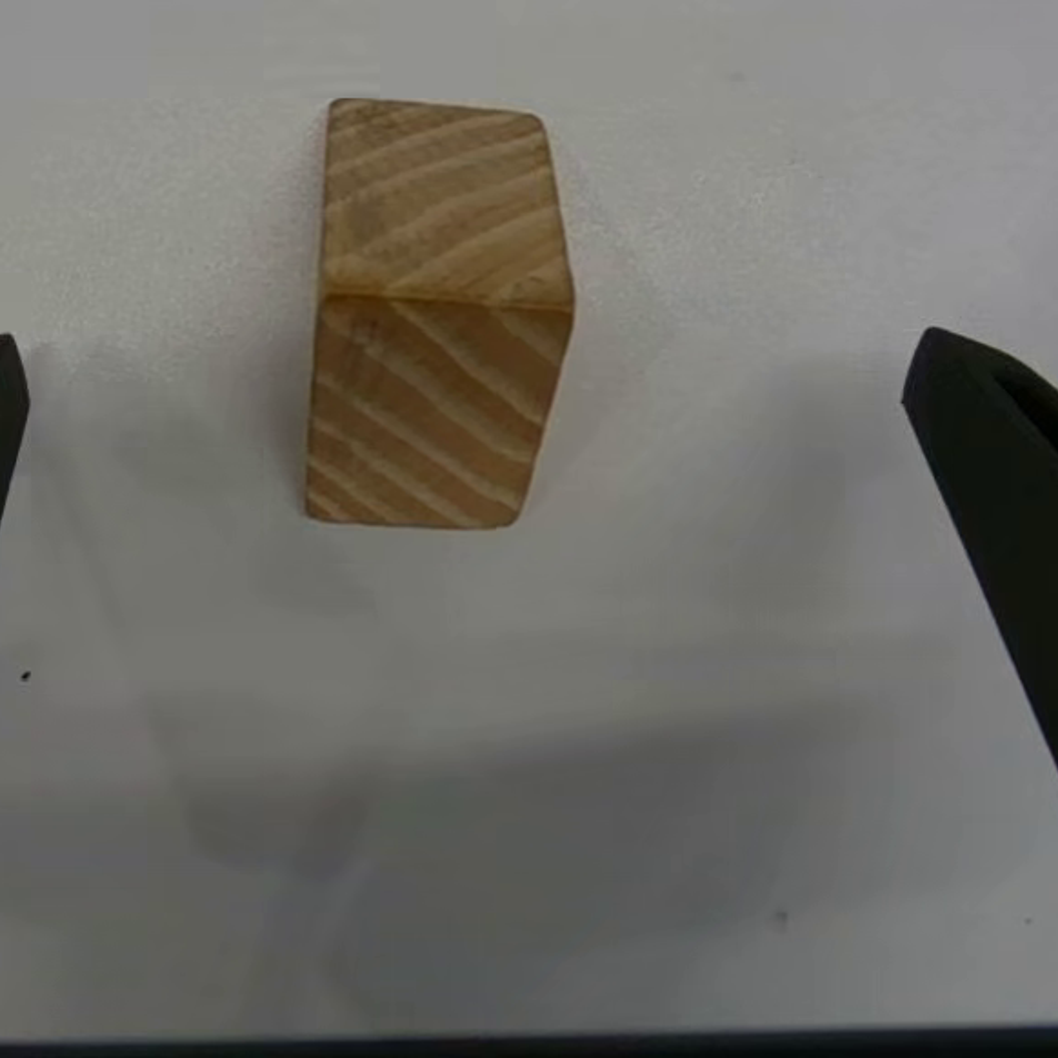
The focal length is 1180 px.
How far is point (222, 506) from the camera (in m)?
0.13
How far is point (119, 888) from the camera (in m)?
0.14
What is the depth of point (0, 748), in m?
0.13
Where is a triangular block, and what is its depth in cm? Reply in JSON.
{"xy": [437, 313], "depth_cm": 11.1}
